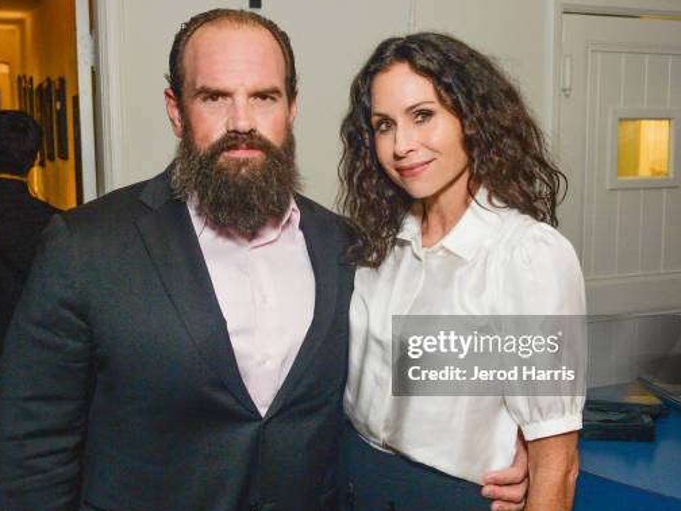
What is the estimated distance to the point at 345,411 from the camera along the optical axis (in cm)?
161

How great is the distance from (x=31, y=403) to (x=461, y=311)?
787mm

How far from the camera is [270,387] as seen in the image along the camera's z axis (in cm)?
148

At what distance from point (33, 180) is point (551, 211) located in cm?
713

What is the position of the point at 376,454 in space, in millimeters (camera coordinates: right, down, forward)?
(67, 374, 1512)

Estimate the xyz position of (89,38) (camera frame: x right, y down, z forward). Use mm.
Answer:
(-871, -754, 2785)

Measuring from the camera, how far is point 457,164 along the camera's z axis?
5.01ft

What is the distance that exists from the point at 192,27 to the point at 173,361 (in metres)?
0.66

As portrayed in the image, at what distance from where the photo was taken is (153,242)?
4.77 feet

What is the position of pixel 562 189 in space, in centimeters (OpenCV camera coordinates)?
(95, -28, 348)

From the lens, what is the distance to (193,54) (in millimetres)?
1548

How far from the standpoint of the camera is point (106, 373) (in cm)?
143

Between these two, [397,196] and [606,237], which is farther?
[606,237]

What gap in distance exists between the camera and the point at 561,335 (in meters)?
1.36

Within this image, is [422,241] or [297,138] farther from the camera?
[297,138]

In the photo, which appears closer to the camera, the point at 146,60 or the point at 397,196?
the point at 397,196

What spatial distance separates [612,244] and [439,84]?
245 centimetres

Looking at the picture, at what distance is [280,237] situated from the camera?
1.63 metres

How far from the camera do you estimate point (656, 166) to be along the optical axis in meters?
3.80

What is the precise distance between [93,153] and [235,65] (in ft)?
4.99

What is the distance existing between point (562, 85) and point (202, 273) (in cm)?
246

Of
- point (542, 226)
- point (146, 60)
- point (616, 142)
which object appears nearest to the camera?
point (542, 226)

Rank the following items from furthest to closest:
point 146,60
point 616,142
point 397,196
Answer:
point 616,142, point 146,60, point 397,196
